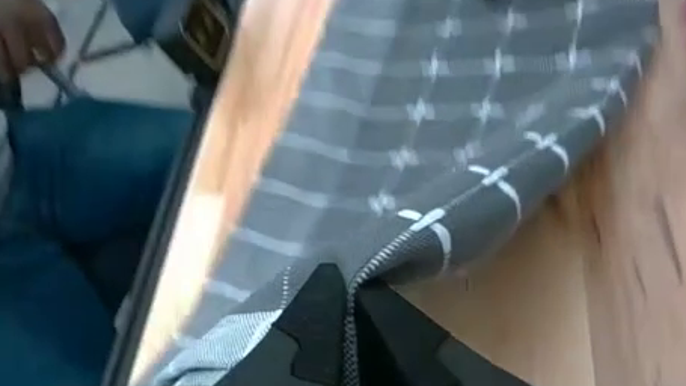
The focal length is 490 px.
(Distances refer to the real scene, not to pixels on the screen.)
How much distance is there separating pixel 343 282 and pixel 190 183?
9.88 inches

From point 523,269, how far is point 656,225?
52 millimetres

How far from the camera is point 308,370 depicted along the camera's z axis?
0.202 feet

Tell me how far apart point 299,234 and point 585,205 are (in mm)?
130

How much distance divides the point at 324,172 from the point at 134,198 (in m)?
0.59

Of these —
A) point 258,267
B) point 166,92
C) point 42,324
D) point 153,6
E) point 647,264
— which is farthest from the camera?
point 166,92

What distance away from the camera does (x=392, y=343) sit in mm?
72

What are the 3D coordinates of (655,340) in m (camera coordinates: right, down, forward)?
(0.111, 0.053, 0.183)

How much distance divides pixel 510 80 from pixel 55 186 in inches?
28.42

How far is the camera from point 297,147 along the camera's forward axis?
0.27 m

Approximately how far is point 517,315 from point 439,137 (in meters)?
0.10

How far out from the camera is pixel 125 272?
82.5cm

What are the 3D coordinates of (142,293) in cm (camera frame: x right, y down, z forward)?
(-12.3, 6.2, 28.9)

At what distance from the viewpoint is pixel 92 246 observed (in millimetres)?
796

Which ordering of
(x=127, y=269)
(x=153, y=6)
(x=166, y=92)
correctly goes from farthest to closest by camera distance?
(x=166, y=92)
(x=153, y=6)
(x=127, y=269)

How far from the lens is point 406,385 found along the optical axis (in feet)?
0.21

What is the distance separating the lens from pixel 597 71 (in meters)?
0.23

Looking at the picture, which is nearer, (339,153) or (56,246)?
(339,153)

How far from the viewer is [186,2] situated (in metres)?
0.34

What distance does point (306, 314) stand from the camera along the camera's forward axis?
7.9 centimetres

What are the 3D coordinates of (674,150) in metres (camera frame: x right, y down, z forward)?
(0.136, -0.018, 0.213)

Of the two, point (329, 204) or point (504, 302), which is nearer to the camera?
point (504, 302)

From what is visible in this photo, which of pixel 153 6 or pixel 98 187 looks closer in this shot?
pixel 98 187
